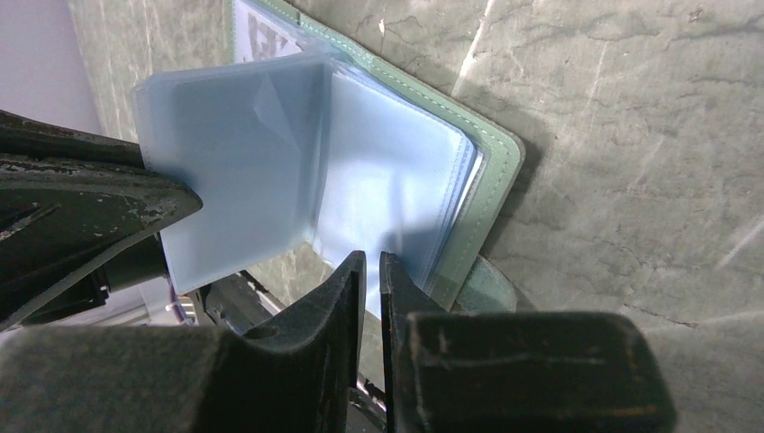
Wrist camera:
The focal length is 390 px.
Distance from the fingertips to the wallet at pixel 330,157: 4.5 centimeters.
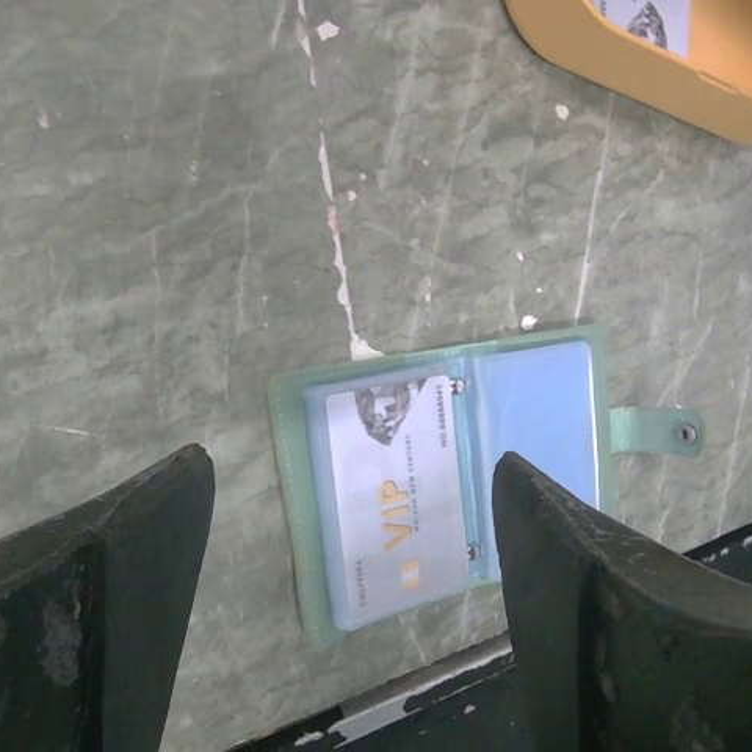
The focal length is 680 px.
Distance from the fingertips to the sage-green folding card holder at pixel 397,423: 10.8 centimeters.
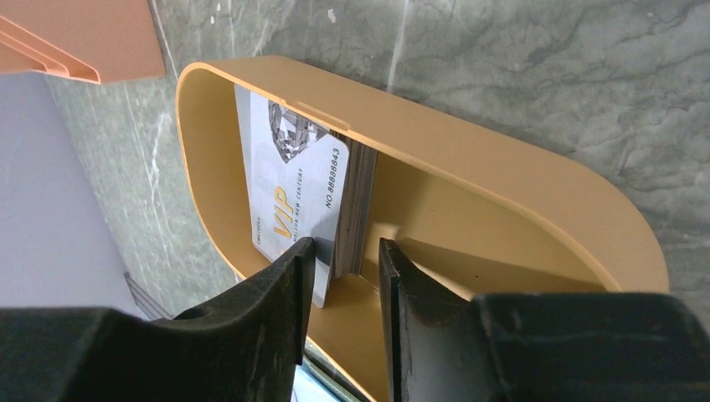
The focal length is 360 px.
Distance from the fingertips to the silver-white credit card at pixel 294,154: 4.3 centimeters.
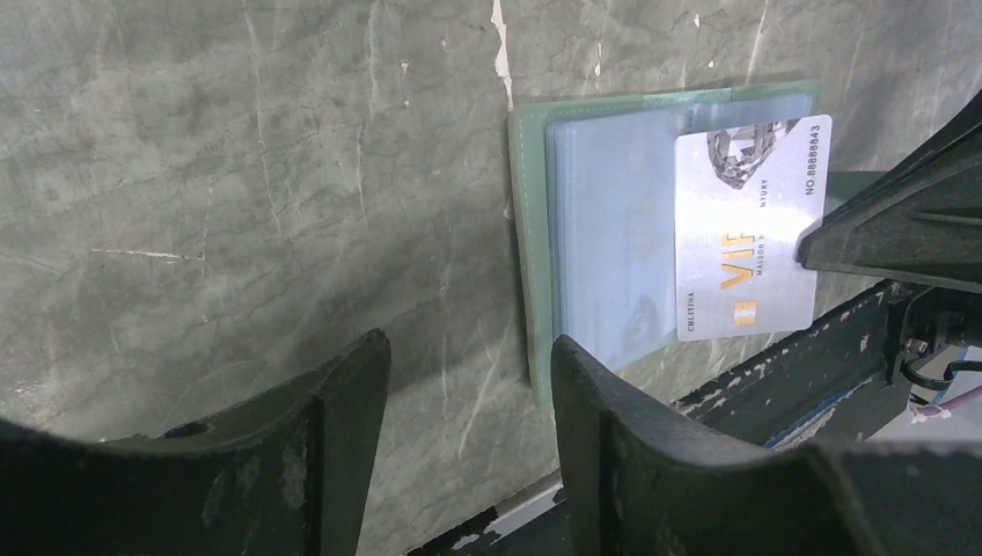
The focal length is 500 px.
Distance from the fingertips to the pale grey-white credit card at pixel 752,170: 12.2 centimeters.
